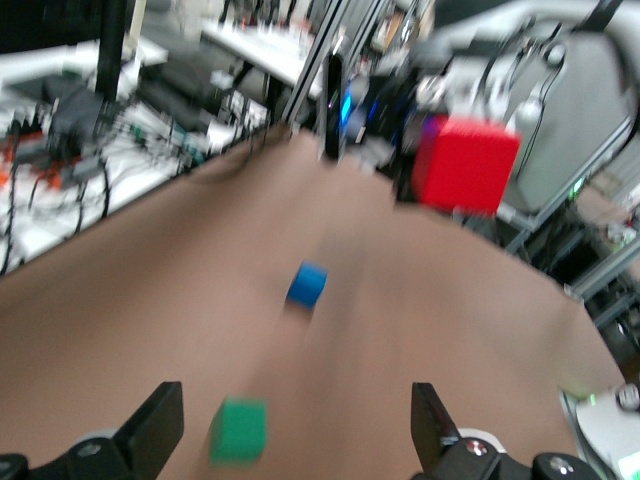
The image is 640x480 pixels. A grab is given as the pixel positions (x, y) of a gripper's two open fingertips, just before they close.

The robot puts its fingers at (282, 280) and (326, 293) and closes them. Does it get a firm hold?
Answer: Yes

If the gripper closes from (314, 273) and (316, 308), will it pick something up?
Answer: Yes

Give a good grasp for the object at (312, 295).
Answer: [[292, 270], [322, 304]]

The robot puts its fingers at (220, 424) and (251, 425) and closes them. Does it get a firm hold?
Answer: No

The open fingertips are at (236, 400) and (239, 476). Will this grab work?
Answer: Yes

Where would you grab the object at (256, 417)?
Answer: [[214, 407], [255, 468]]

